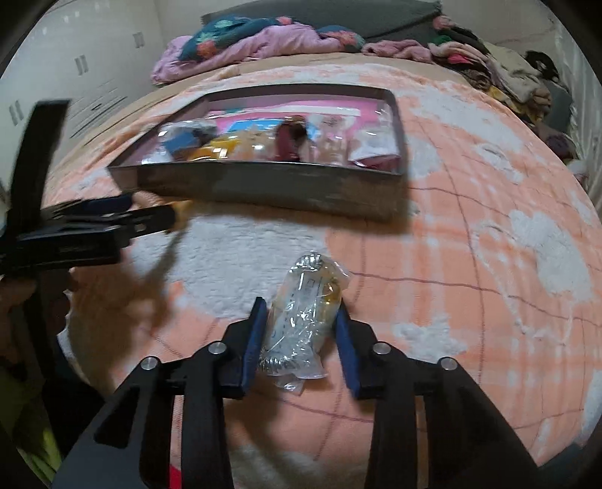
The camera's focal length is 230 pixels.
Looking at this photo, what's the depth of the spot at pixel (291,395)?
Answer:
9.4 centimetres
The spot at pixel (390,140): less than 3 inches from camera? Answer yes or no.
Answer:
no
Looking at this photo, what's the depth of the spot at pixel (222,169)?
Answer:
14.7 centimetres
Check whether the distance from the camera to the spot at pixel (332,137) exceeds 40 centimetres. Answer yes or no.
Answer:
no
